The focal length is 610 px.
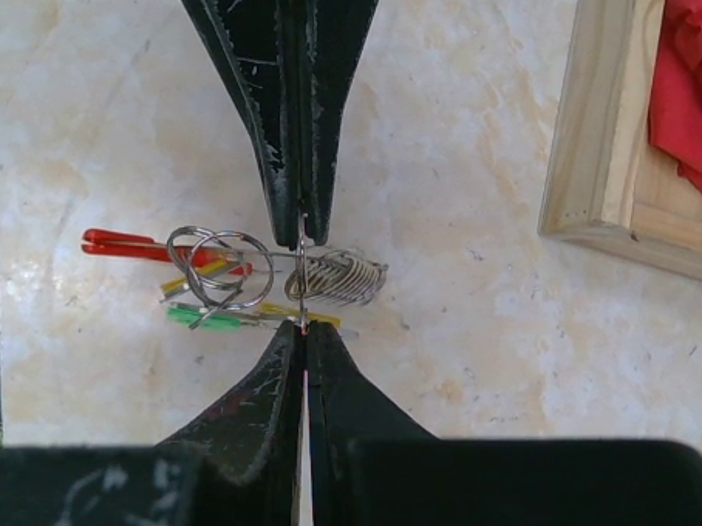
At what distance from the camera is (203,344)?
27.9 cm

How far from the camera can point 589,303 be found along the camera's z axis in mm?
336

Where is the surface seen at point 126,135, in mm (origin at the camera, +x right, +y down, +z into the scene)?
(-105, -60, 277)

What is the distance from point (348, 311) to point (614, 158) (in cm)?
14.5

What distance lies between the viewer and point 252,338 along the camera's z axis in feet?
0.936

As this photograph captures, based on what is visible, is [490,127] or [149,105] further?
[490,127]

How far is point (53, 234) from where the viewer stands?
0.870 feet

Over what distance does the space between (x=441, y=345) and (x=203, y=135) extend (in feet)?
0.516

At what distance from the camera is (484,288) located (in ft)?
1.049

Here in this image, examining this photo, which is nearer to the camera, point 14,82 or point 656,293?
point 14,82

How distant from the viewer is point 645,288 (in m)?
0.346

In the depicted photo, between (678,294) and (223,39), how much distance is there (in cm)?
32.4

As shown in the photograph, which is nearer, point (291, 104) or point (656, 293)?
point (291, 104)

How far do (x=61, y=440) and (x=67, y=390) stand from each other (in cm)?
2.1

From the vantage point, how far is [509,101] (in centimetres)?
33.2

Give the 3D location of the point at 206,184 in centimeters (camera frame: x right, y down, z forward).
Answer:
(-6.9, -3.7, 28.5)

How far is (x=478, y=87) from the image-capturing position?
1.077 feet
